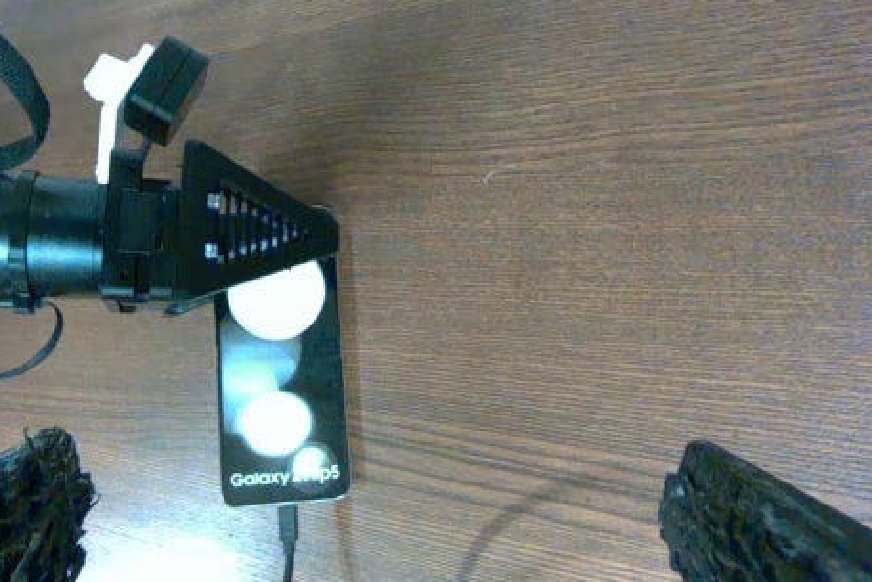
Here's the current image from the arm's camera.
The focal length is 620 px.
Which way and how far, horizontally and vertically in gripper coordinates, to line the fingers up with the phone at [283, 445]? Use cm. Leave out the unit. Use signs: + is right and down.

-5.8, 18.5

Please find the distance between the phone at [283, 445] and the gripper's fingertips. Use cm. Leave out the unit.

28.2

